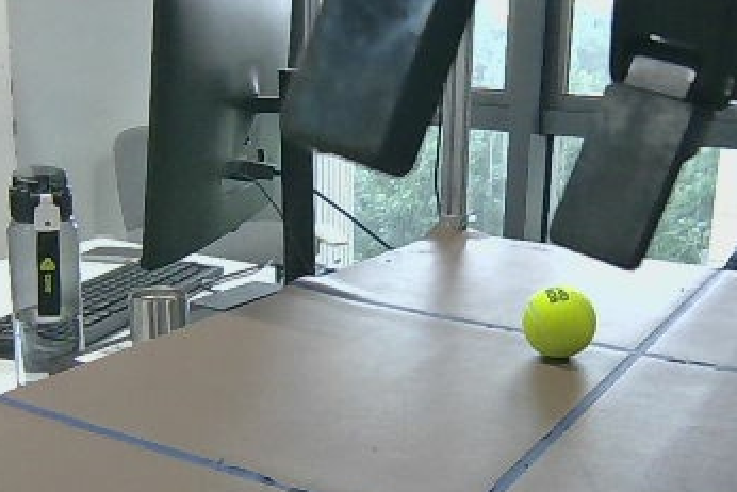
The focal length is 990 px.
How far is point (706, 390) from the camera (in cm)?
85.1
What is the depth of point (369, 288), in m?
1.13
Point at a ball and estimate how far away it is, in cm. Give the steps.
Pixel: (561, 314)
Edge pixels: (522, 322), (595, 322)
Span in pixels = 595 - 522 = 73 px
True span: about 6.5 cm
Distance from the camera = focal length * true span / span in pixels = 990 * 6.5 / 73 = 88.2 cm
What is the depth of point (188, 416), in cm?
75.1
